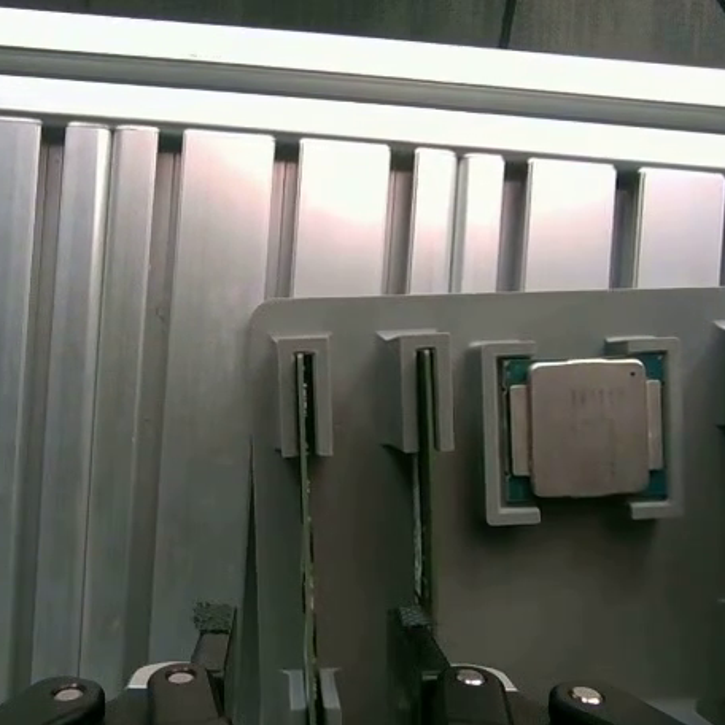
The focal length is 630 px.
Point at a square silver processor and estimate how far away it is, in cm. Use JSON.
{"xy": [589, 404], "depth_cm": 19.6}
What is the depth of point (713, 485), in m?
0.21
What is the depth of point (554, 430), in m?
0.20
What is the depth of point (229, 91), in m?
0.21
